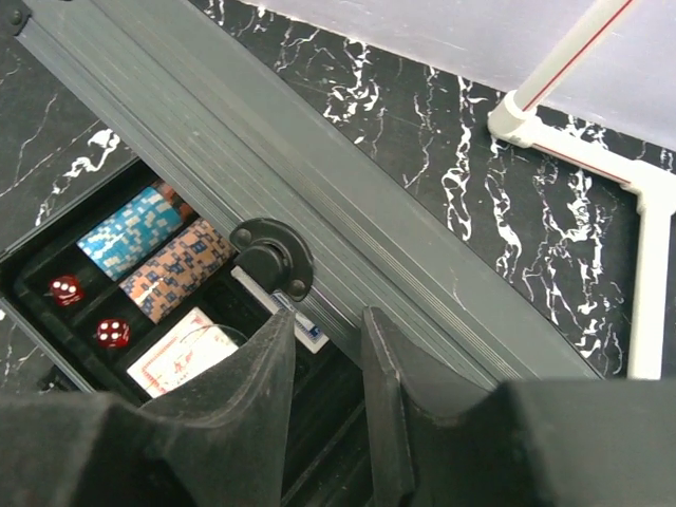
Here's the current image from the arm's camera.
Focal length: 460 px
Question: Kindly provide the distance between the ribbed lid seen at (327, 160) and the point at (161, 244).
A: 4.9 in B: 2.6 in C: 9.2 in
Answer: C: 9.2 in

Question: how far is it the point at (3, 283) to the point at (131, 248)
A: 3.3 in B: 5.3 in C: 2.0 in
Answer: A: 3.3 in

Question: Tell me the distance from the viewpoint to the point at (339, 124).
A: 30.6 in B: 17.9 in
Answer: B: 17.9 in

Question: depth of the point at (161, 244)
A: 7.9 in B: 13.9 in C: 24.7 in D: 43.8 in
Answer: B: 13.9 in

